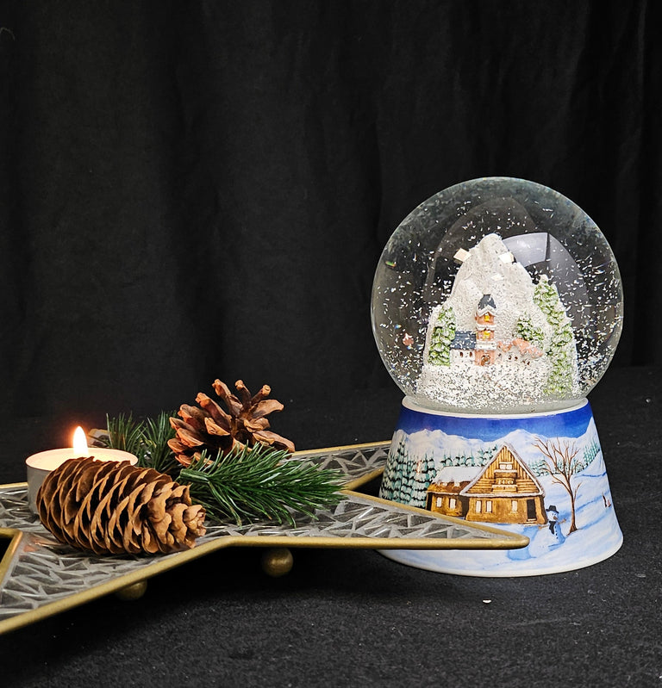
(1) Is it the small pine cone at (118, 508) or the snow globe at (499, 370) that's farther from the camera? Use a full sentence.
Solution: Depth comparison of the small pine cone at (118, 508) and the snow globe at (499, 370): the farther is the snow globe.
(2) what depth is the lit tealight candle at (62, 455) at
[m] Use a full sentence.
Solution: The distance between the lens and the lit tealight candle at (62, 455) is 0.535 m.
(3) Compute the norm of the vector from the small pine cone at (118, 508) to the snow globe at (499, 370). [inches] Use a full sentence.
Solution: A string stretched from the small pine cone at (118, 508) to the snow globe at (499, 370) would measure 6.2 in.
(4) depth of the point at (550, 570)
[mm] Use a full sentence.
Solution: The point at (550, 570) has a depth from the camera of 538 mm.
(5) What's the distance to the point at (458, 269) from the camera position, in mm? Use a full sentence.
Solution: From the lens, the point at (458, 269) is about 561 mm away.
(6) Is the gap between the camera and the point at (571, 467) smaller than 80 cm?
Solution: Yep.
